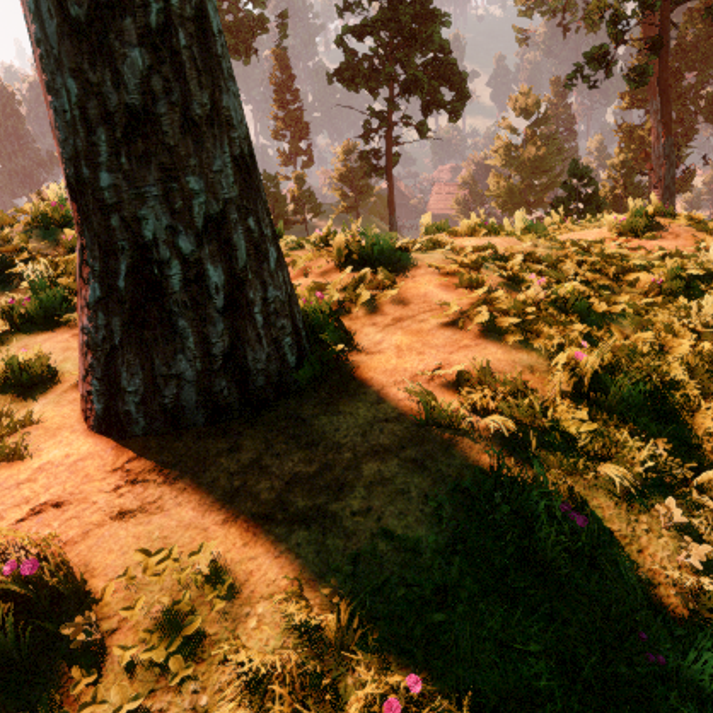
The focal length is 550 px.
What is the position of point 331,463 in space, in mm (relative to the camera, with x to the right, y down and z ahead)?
(-134, 581, 3145)

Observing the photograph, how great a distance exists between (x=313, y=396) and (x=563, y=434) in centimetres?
161

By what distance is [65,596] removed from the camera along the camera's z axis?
8.21 ft

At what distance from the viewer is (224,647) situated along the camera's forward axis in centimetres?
237

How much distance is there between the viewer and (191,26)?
276cm

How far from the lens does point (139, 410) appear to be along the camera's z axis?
331 centimetres

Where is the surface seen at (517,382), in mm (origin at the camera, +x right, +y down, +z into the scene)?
(1076, 160, 3640)

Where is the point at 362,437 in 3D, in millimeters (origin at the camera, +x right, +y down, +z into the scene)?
(40, 464, 3305)

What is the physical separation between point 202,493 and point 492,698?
1.67 meters

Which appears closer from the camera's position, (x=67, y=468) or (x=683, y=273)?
(x=67, y=468)

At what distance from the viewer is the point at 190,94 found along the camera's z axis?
2.83 metres

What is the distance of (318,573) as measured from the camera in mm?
2598

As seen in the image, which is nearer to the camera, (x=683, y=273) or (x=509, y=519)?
(x=509, y=519)

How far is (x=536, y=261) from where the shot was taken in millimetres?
6085

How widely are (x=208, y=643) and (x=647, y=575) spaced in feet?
6.64

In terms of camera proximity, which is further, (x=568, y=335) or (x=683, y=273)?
(x=683, y=273)

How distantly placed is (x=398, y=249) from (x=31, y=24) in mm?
3705

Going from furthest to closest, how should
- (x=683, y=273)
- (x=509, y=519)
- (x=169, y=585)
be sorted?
(x=683, y=273), (x=509, y=519), (x=169, y=585)

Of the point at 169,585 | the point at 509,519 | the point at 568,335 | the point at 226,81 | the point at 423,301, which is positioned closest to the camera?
the point at 169,585

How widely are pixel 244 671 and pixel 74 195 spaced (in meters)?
2.53

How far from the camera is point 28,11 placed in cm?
266

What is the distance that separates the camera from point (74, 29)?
2.57 m

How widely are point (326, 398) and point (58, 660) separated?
6.18 feet
